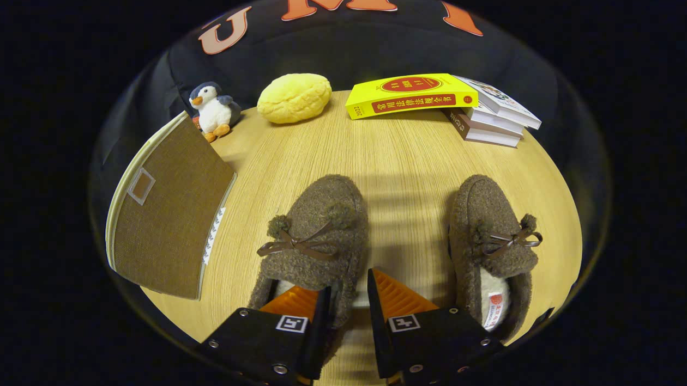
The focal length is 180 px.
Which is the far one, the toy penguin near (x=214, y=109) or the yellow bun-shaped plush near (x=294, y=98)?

The toy penguin is farther.

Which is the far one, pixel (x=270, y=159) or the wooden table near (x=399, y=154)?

Pixel (x=270, y=159) is farther.

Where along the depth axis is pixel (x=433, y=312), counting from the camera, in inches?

It's 2.4 inches away.

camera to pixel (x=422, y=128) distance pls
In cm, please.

It's roughly 30.1 centimetres from the lens.

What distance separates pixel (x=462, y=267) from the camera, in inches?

4.3 inches from the camera.

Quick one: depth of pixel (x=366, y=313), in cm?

It's roughly 14.2 centimetres from the lens.

